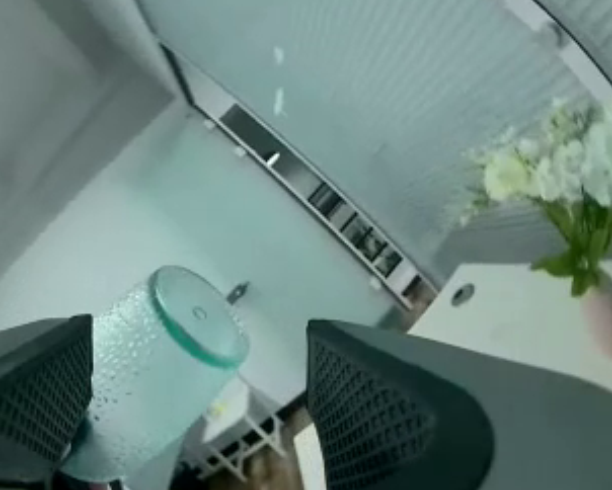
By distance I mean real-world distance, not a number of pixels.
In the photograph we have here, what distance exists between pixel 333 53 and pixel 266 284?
1801mm

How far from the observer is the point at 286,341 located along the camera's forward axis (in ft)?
7.51

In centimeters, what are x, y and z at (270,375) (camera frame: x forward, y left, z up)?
(226.9, 21.6, -95.3)

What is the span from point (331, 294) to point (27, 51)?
2965mm

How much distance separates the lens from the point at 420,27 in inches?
17.45

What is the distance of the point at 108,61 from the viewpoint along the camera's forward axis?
2.04 m

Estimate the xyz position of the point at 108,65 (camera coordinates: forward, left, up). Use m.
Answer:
(2.043, 1.709, 1.604)

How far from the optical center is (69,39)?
151.3 centimetres

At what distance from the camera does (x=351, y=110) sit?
0.81 m

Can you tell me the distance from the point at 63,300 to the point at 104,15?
2278 mm

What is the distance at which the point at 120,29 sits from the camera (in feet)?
4.68

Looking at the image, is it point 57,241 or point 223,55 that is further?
point 57,241

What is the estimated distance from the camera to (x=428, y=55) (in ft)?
1.60

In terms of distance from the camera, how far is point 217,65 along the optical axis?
3.688ft

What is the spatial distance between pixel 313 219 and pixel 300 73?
4.999 ft

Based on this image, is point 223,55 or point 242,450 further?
point 242,450

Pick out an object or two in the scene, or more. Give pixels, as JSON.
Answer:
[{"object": "cup", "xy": [148, 369]}]

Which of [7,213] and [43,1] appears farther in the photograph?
[7,213]
